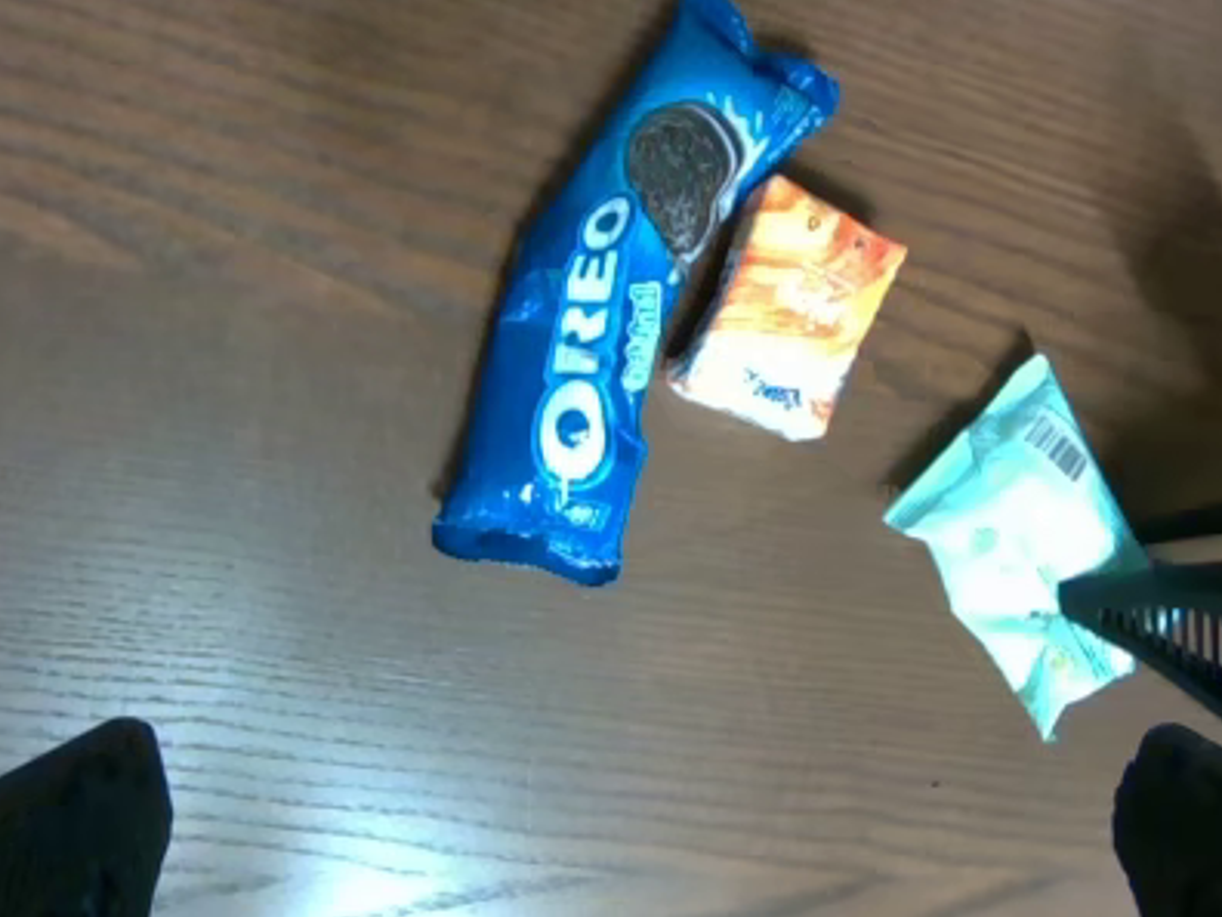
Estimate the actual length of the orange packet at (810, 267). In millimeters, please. About 72 millimeters.
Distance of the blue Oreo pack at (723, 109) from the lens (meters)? About 0.305 meters.
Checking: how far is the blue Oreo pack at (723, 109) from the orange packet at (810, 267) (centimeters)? About 5.5 centimeters.
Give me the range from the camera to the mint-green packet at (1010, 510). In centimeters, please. About 35.5 centimeters.
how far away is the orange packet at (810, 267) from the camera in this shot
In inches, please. About 12.4 inches.
